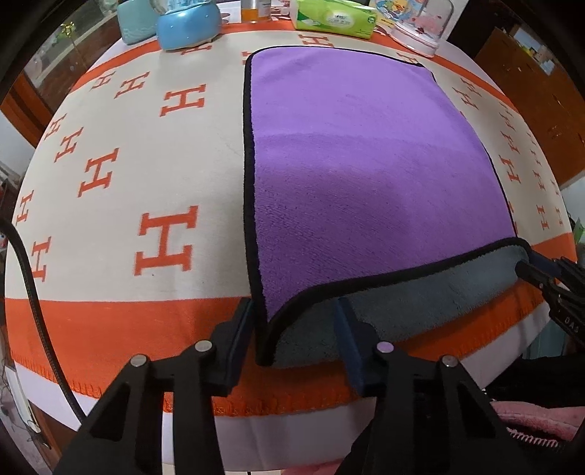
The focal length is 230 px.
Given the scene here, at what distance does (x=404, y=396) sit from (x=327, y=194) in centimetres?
12.7

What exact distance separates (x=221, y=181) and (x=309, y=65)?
0.18 meters

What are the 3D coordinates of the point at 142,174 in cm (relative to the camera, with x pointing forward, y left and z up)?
(14.7, 12.0, 6.0)

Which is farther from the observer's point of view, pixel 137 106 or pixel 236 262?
pixel 137 106

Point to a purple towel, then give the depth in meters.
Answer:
[351, 161], 0.157 meters

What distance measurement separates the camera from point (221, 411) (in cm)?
10.9

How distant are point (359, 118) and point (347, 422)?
0.792ft

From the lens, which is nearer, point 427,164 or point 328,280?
point 328,280

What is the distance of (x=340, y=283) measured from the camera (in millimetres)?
125

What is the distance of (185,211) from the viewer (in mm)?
142

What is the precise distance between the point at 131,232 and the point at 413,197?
0.22 meters

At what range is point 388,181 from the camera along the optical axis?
15.6 cm

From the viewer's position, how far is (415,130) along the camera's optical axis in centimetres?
17.8

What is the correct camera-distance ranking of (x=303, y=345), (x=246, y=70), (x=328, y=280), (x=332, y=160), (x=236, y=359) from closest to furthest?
(x=236, y=359), (x=303, y=345), (x=328, y=280), (x=332, y=160), (x=246, y=70)

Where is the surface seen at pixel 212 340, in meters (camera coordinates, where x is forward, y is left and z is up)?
(0.083, 0.032, -0.038)

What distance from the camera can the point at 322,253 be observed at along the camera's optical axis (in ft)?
0.45

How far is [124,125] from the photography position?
16.0 cm

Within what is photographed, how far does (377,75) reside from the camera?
199mm
